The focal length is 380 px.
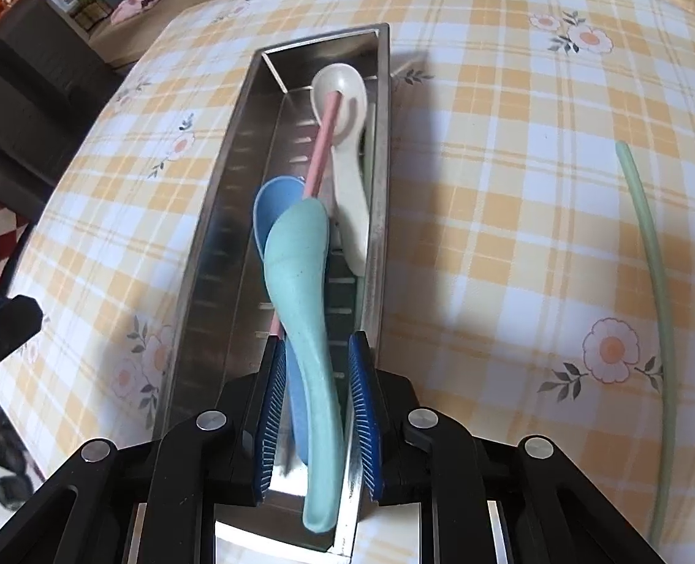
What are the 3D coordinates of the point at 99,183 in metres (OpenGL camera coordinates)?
(-0.246, 0.096, -0.310)

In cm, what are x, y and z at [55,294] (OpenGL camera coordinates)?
(-26.9, -1.6, -27.6)

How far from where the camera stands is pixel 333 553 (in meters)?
0.11

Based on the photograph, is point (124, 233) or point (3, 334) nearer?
point (3, 334)

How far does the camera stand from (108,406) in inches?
8.35

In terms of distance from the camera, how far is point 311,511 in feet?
0.35

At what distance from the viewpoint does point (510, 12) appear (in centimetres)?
23.2

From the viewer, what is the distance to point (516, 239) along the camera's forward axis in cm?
17.6

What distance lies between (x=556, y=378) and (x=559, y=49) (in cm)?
22.6

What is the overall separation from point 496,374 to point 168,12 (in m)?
0.79

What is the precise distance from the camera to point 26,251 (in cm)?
32.7

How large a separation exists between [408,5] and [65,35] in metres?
0.62

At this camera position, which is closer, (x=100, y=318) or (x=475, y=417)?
(x=475, y=417)

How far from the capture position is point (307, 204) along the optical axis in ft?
0.56

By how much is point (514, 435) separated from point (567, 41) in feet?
0.88

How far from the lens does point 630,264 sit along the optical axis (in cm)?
15.1

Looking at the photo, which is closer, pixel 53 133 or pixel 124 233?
pixel 124 233

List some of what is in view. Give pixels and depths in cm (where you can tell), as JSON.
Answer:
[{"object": "blue spoon", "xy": [274, 204]}, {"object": "white spoon", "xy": [338, 91], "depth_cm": 22.0}, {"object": "green chopstick", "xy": [648, 232]}, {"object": "teal spoon", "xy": [298, 269], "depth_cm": 15.2}, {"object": "long steel tray", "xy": [222, 195], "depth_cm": 19.2}, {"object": "pink chopstick", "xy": [323, 140], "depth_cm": 20.0}]
